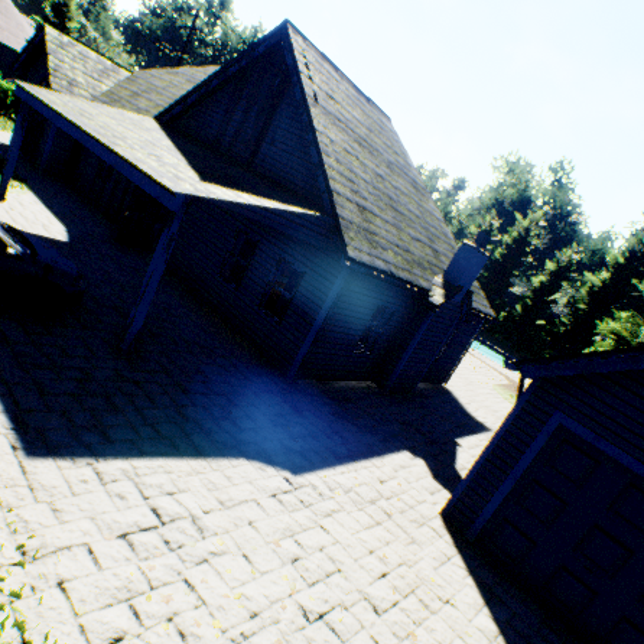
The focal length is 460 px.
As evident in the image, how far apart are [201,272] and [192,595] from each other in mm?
10840

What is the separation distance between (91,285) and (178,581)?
8.43 m

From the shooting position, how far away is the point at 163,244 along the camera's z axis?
836 centimetres

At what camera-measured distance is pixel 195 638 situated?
4343 millimetres

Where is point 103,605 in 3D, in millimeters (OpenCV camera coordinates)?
(-2096, 2716, 4222)

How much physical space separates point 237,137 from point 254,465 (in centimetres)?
1024

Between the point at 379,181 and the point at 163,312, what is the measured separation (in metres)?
7.17

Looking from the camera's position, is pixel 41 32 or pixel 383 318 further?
pixel 41 32

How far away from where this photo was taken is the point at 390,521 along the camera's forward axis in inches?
312

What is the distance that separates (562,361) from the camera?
24.8 ft

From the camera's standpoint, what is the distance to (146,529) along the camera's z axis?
529 centimetres

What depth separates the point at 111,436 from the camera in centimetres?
652

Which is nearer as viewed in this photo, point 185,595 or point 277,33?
point 185,595

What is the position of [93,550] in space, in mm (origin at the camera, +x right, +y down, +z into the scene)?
(-2425, 2426, 4708)

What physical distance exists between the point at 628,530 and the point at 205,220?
509 inches

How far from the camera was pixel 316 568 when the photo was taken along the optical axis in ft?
19.8

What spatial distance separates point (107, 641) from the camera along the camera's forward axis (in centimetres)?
394

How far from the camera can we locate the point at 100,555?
470cm

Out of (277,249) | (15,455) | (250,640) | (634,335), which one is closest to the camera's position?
(250,640)

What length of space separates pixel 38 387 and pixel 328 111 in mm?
9798

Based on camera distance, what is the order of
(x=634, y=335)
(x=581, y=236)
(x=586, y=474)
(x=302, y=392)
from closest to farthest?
1. (x=586, y=474)
2. (x=302, y=392)
3. (x=634, y=335)
4. (x=581, y=236)

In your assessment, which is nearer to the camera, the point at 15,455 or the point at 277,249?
the point at 15,455

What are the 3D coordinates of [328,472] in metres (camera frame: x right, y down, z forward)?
(0.11, 2.83, 8.45)
